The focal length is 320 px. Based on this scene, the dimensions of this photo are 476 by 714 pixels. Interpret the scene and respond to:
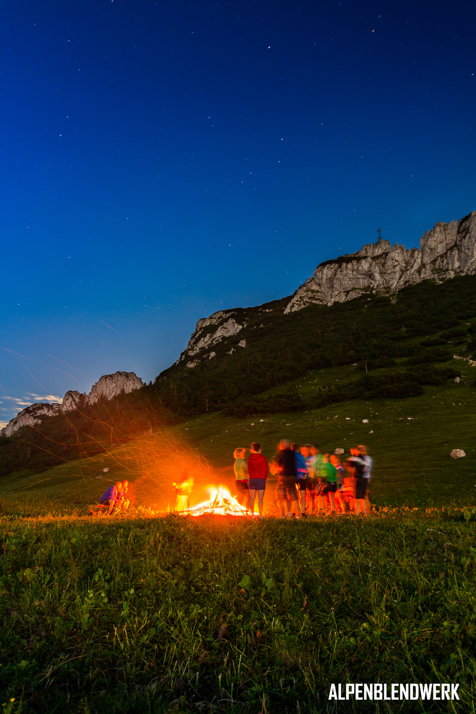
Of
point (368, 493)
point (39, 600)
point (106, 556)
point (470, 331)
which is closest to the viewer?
point (39, 600)

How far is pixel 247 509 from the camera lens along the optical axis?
11.3 metres

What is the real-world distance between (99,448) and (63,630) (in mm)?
73910

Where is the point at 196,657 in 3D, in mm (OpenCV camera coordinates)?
(-453, 3309, 3535)

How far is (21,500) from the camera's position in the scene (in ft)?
65.2

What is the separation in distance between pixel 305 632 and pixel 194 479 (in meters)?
21.5

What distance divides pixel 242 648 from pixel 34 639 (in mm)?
2397

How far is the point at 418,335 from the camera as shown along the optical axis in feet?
241

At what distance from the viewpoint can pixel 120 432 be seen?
244 ft

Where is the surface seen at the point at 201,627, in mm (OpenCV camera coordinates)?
(-451, 3338, 3961)

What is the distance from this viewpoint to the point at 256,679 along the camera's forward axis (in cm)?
321

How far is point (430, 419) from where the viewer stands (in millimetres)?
33625

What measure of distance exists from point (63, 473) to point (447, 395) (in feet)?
183

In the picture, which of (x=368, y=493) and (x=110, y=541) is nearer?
(x=110, y=541)

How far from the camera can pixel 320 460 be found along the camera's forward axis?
13.1 m

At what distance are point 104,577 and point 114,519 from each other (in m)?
4.35

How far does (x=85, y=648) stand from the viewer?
361 centimetres

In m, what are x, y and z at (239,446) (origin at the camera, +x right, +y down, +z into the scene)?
(0.16, 10.32, 37.22)

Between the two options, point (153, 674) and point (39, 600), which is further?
point (39, 600)

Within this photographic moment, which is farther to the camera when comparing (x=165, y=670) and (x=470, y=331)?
(x=470, y=331)

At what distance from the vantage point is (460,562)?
5520 millimetres

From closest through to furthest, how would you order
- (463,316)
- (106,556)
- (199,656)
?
(199,656), (106,556), (463,316)

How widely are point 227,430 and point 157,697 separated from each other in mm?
44589
